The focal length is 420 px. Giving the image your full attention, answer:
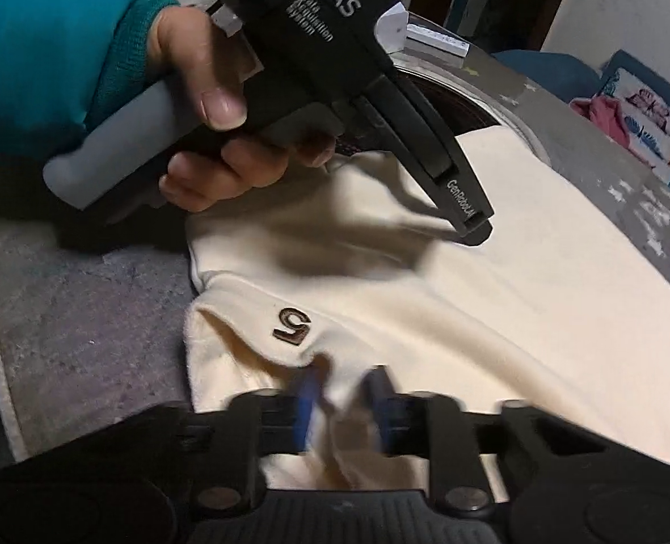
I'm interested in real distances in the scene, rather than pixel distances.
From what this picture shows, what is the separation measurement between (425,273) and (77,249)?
186 millimetres

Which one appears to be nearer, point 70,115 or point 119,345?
point 70,115

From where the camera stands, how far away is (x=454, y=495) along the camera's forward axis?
0.056 meters

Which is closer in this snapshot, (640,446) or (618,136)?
(640,446)

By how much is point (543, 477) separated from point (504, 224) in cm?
23.7

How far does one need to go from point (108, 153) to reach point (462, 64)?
50.7cm

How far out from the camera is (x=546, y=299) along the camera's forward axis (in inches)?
8.97

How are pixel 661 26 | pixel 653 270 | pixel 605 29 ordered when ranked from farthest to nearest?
pixel 605 29 > pixel 661 26 > pixel 653 270

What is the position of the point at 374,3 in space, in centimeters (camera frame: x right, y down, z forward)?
(1.1, -8.1, 10.8)

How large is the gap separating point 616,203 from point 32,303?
47.8cm

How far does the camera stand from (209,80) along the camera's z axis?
13.1cm

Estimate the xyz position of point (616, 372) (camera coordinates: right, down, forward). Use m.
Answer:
(0.163, 0.058, 0.200)

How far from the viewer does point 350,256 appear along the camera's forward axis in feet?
0.696

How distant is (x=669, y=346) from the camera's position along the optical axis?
0.725 feet

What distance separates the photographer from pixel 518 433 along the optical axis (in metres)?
0.074

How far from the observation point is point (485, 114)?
0.409 meters

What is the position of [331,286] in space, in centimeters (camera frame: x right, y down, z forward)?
(-0.2, 0.7, 19.5)

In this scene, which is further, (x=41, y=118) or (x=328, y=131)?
(x=328, y=131)

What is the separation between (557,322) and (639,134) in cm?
158.6

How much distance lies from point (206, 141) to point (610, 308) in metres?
0.258

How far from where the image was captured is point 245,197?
22.1cm

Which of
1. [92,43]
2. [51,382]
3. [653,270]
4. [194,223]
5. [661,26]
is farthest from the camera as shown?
[661,26]

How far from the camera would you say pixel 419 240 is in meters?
0.231
